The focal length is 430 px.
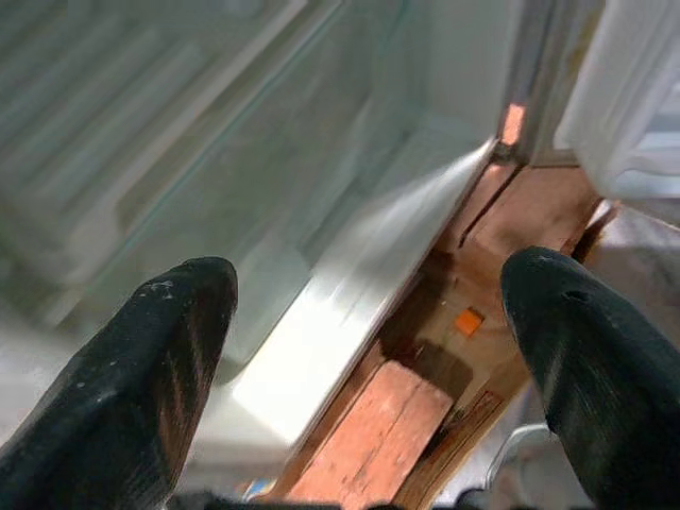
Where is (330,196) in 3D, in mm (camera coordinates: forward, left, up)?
(431, 14, 57)

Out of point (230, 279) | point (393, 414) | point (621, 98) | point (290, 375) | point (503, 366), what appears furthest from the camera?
point (503, 366)

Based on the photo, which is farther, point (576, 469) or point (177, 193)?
point (177, 193)

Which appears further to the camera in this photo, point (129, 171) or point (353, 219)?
point (353, 219)

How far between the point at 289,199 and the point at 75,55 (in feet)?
0.587

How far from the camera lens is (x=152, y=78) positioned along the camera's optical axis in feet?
0.832

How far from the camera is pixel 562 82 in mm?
386

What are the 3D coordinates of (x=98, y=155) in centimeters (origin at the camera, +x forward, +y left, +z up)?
(23.7, 13.8, 5.4)

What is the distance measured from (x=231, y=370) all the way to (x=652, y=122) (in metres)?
0.402

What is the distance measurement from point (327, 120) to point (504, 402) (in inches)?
17.36

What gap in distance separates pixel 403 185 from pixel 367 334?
0.171m

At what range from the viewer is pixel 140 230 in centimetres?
25.0

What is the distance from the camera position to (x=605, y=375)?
2.57 inches

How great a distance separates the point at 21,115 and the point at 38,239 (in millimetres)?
91

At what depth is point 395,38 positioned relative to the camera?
0.380 meters

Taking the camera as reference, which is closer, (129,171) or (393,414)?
(129,171)

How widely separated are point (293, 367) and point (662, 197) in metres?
0.367

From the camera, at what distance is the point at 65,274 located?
225 mm

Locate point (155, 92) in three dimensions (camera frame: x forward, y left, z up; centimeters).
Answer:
(24.9, 11.2, 9.4)

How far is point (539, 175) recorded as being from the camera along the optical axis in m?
0.518

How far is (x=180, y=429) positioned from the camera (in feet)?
0.241

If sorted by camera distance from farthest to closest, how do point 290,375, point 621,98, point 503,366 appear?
point 503,366 → point 290,375 → point 621,98

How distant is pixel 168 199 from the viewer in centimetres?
25.8
